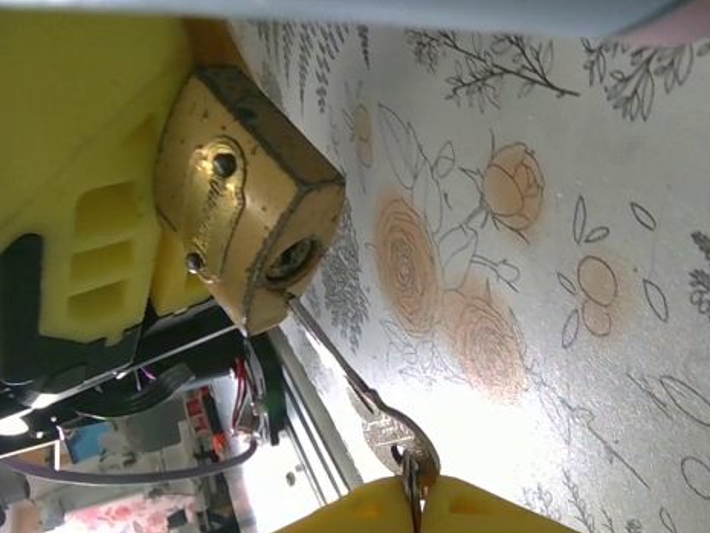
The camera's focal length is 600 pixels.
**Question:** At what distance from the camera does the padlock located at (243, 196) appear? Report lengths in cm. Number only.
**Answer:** 7.9

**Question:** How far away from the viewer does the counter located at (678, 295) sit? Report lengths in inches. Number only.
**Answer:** 3.1

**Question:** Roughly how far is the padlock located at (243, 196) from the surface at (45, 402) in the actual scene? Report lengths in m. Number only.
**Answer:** 0.080

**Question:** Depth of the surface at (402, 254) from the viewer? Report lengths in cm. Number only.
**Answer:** 16.3

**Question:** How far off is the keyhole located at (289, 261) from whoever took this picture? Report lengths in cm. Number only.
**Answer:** 8.5

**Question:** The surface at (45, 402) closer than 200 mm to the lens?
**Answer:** Yes.

